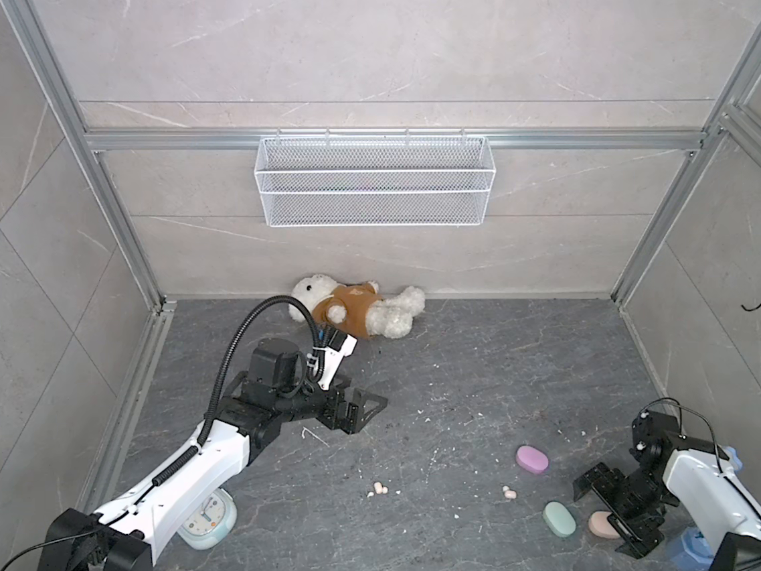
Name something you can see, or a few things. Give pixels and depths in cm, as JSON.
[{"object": "purple earbud case", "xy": [529, 458], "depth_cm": 93.4}, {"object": "mint green earbud case", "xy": [557, 517], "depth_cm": 86.1}, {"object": "white wire mesh basket", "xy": [308, 187], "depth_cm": 102.5}, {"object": "white teddy bear brown hoodie", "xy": [359, 309], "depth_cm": 108.3}, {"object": "mint alarm clock", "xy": [208, 527], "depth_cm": 84.3}]
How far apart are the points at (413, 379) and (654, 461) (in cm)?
52.0
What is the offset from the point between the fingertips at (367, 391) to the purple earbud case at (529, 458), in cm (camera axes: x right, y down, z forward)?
31.2, 14.0, 12.0
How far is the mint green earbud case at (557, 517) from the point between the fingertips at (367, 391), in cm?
40.8
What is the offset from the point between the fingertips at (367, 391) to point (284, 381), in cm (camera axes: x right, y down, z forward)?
-11.3, -2.9, -14.8
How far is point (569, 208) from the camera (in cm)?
107.8
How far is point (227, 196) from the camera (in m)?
1.052
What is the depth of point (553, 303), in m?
1.229
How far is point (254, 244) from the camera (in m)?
1.147
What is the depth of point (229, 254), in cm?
115.4
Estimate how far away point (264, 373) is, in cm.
64.5
